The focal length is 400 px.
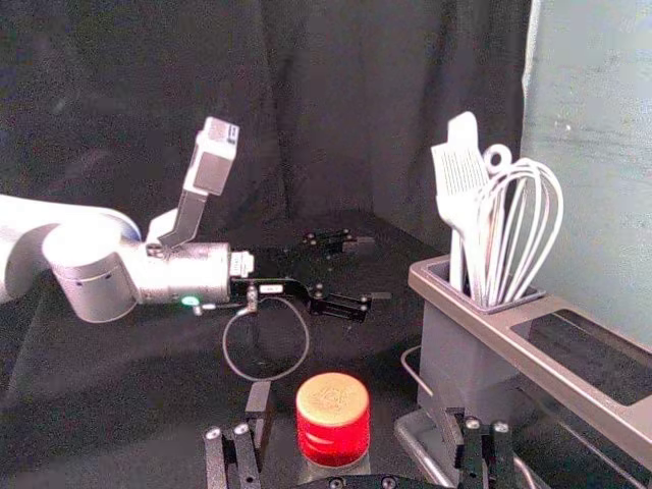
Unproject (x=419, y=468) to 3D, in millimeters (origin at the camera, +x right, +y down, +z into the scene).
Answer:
(74, 176, 315)

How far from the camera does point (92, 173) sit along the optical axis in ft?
2.306

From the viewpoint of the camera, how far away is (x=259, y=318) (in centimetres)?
51.3

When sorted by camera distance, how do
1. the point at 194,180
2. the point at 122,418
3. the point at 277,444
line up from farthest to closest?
the point at 122,418 → the point at 277,444 → the point at 194,180

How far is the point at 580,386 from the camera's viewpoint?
0.573ft

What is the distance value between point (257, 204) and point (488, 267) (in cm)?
62.6

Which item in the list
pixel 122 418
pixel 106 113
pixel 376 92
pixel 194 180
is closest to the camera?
pixel 194 180

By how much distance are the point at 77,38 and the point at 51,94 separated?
9.8 centimetres

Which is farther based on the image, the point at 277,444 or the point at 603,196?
the point at 603,196

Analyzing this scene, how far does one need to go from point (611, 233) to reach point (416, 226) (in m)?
0.373

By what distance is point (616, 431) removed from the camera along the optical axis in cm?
16.0

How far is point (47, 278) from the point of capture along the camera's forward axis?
2.072 feet

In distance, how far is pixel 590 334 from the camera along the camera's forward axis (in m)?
0.217

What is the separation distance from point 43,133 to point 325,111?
485 mm

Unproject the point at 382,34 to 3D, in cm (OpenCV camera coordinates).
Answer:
(10.5, -38.7, 73.0)

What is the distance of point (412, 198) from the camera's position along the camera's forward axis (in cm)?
89.5

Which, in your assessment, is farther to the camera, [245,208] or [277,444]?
[245,208]

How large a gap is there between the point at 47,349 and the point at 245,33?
55.2cm

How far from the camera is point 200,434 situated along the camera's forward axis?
1.148ft

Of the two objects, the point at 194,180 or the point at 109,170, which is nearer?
the point at 194,180

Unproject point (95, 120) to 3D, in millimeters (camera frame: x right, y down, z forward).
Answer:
(-386, -209, 668)

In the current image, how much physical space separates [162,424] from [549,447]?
1.100 feet

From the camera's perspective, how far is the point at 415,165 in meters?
0.862
